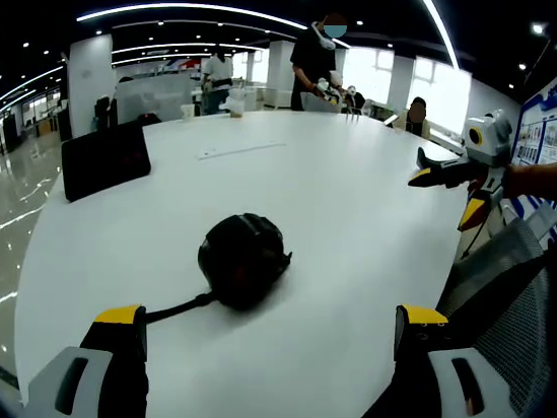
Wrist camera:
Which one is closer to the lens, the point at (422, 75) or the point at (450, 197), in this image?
The point at (450, 197) sits closer.
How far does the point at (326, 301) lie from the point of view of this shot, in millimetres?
That's 227 mm.
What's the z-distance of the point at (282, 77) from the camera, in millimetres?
The camera is 5554 mm from the point at (282, 77).
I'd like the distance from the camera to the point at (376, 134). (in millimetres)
Depth: 1128 mm.
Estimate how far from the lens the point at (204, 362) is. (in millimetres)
154 mm, roughly.
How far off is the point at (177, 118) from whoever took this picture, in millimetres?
1028 mm.
